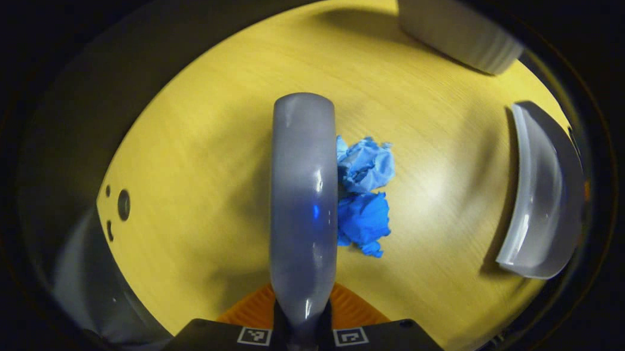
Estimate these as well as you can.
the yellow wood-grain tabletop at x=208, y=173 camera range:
16.7 cm
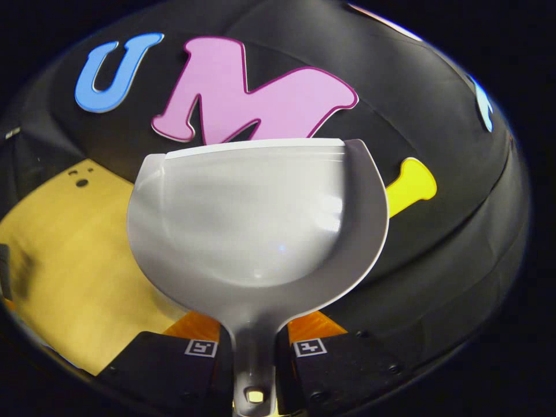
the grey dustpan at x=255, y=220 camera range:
15.0 cm
